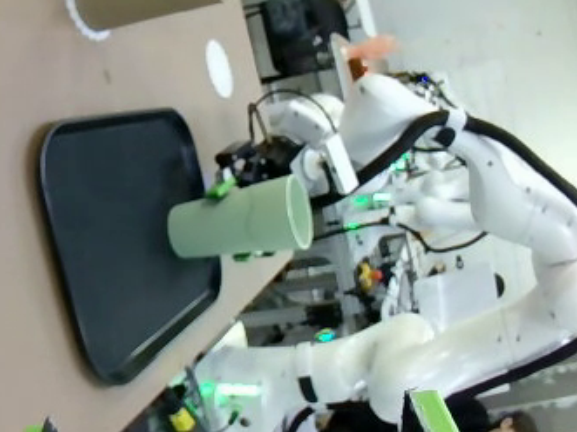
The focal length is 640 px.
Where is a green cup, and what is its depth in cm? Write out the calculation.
Pixel: (264, 216)
Edges: (169, 237), (311, 209)
Size in pixels = √((311 - 169)² + (237 - 209)²) = 145 px
True size ≈ 17.5 cm
Depth = focal length × true size / size in pixels = 640 × 17.5 / 145 = 77.2 cm
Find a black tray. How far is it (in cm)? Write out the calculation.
Pixel: (114, 173)
Edges: (107, 117), (155, 354)
Size in pixels = √((155 - 107)² + (354 - 117)²) = 242 px
True size ≈ 26.1 cm
Depth = focal length × true size / size in pixels = 640 × 26.1 / 242 = 69.0 cm
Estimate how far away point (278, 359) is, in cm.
109.7
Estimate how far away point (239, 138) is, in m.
1.060
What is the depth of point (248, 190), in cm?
74.3
